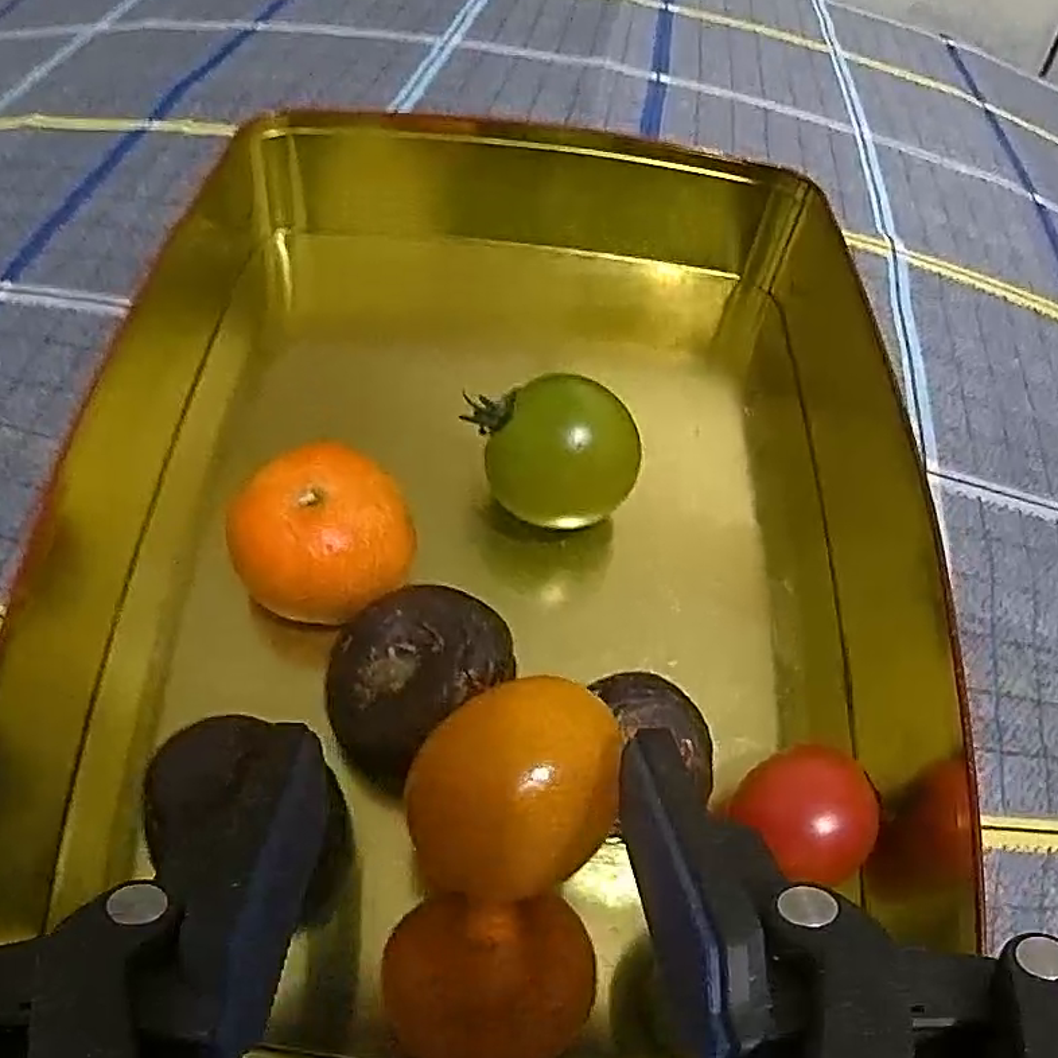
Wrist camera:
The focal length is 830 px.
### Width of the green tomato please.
3.6 centimeters

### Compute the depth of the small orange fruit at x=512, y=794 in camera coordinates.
12.1 centimeters

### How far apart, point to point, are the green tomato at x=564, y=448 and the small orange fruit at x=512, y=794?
8.5 centimeters

